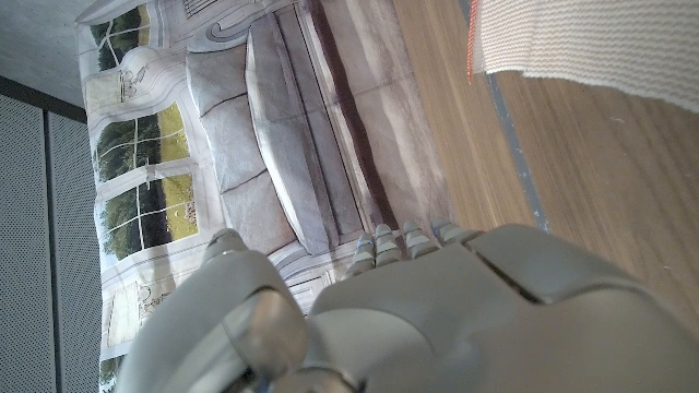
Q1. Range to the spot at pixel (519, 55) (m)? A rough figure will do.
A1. 0.20 m

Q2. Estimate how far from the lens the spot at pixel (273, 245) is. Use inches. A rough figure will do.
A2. 21 in

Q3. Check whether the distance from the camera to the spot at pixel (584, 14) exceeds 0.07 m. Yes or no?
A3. Yes

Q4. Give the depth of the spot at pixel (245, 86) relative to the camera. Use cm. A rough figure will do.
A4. 59 cm

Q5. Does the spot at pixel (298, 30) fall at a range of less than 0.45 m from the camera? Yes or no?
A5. No

